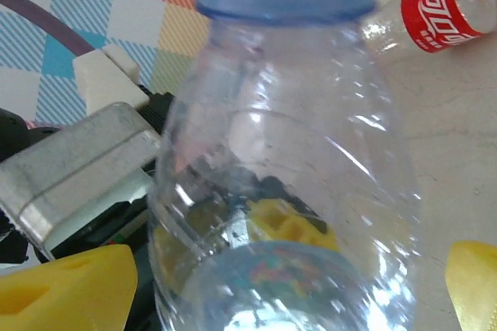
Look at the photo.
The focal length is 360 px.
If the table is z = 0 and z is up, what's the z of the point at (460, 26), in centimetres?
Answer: approx. 4.6 cm
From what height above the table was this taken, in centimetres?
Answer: approx. 27.8 cm
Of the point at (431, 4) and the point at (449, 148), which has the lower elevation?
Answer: the point at (449, 148)
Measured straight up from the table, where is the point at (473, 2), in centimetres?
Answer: approx. 4.6 cm
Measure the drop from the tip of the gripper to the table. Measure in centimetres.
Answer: approx. 22.5 cm
